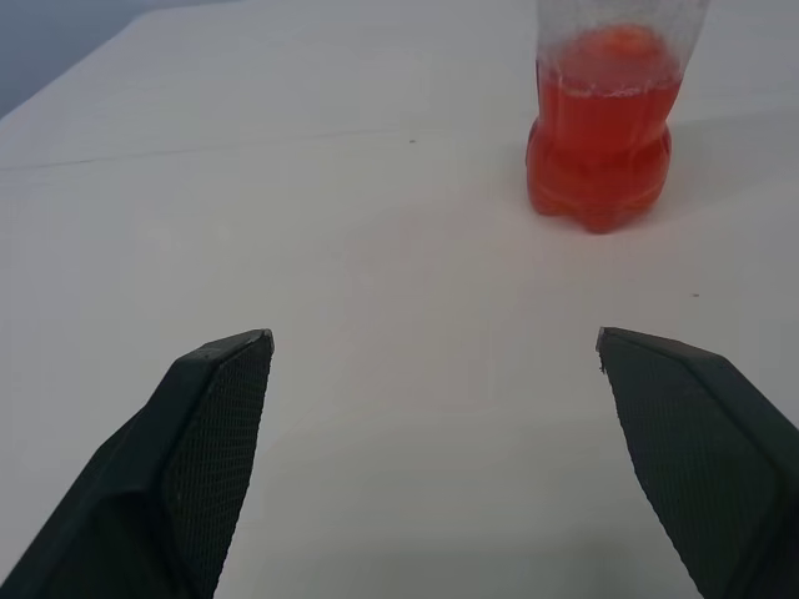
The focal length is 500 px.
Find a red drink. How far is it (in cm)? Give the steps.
Position in the image: (608, 86)
Opposite edges: (591, 229), (614, 26)
Span in pixels = √((614 - 591)² + (229 - 26)²) = 204 px
True span ≈ 8.0 cm
Depth = focal length · true span / span in pixels = 500 · 8.0 / 204 = 19.6 cm
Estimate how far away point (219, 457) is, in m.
0.074
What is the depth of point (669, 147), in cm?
21.0
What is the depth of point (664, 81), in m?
0.181
